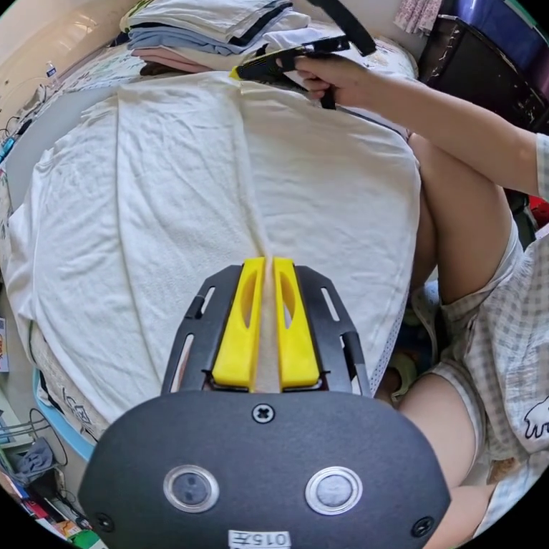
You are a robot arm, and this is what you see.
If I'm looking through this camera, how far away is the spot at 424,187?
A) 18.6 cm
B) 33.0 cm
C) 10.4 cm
B)
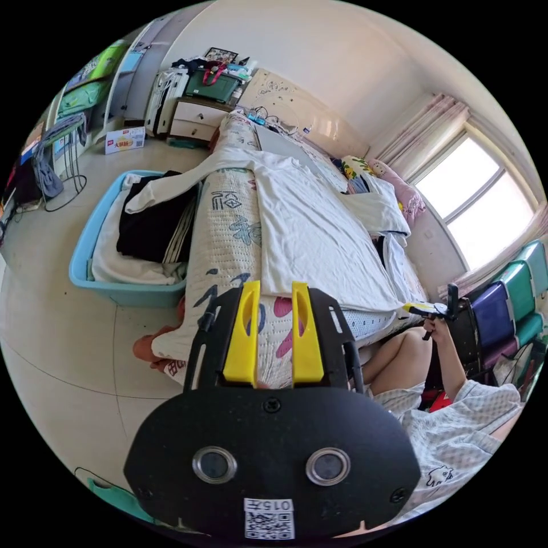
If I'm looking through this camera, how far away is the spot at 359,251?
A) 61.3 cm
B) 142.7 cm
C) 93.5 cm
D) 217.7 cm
A)
